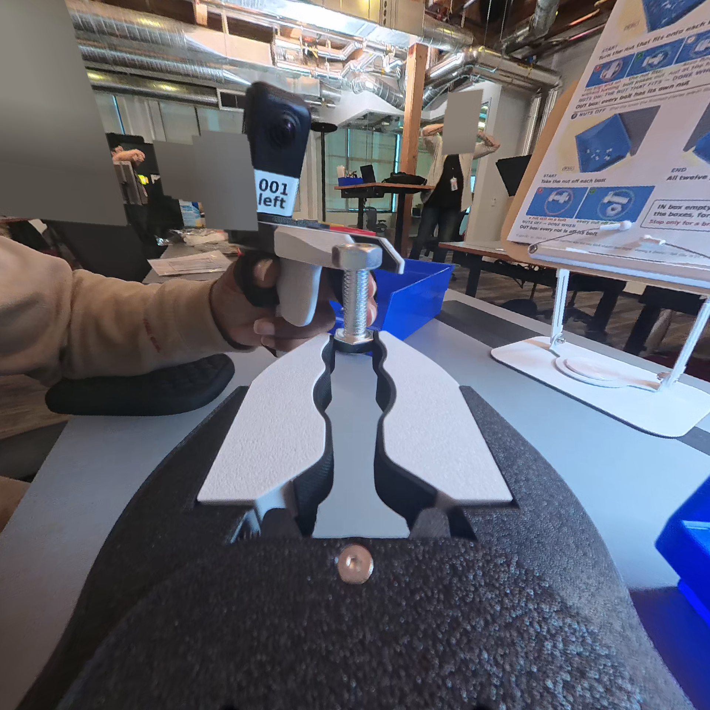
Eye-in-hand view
In this photo, does pixel (216, 446) lie less than 3 cm from the point the shot was taken from? Yes or no?

No

Which one is more in the foreground, pixel (485, 73) or pixel (264, 124)? Use a full sentence.

Checking pixel (485, 73) against pixel (264, 124), the one with less depth is pixel (264, 124).

Measure pixel (707, 69) to pixel (506, 102), straight line. Roughly is fine. Use a full sentence.

The distance separating pixel (707, 69) and pixel (506, 102) is roughly 559 cm.

